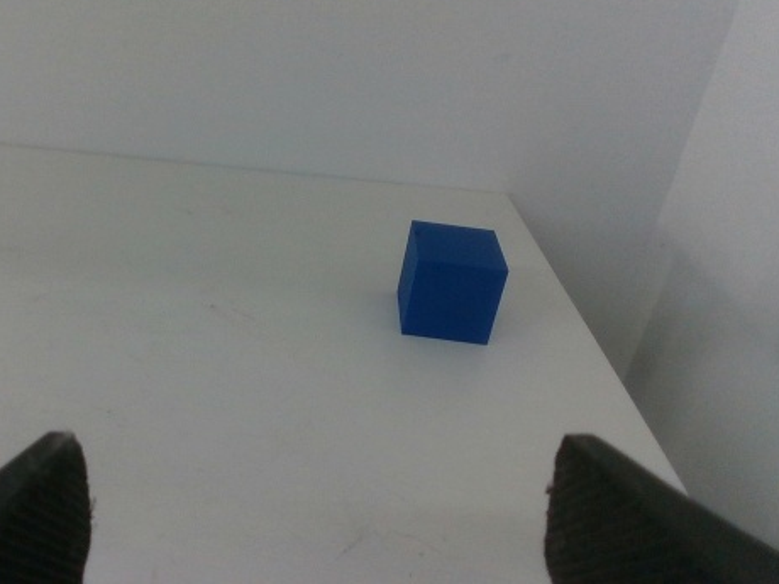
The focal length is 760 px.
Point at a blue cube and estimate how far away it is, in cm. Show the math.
Location: (454, 276)
Opposite edges: (445, 337), (460, 227)
Size in the image = sqrt((460 - 445)**2 + (337 - 227)**2) = 111 px
Real size ~ 6.8 cm
Distance from the camera = focal length * real size / size in the image = 760 * 6.8 / 111 = 46.6 cm
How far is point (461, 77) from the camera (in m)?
0.623
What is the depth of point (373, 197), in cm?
62.9
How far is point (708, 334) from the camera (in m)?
0.604
